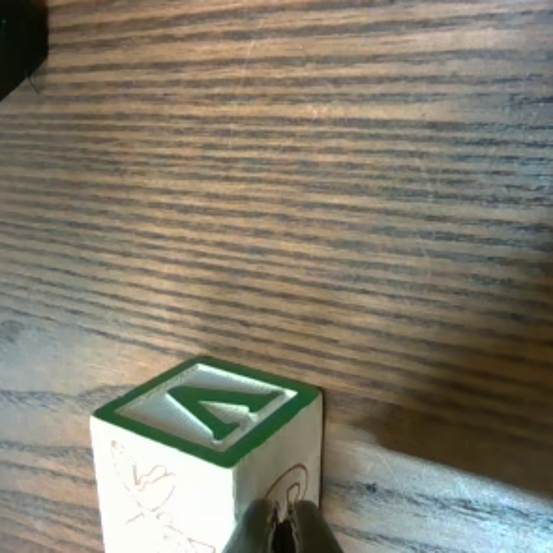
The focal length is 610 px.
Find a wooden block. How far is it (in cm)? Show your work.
Pixel: (207, 437)
Endpoints: (103, 537), (299, 383)
Apparent size = √((299 − 103)² + (537 − 383)²) = 249 px
True size ≈ 4.5 cm
Distance = focal length × true size ÷ apparent size = 610 × 4.5 ÷ 249 = 11.0 cm
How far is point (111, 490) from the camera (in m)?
0.107
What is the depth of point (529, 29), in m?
0.079
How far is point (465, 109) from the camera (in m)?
0.086
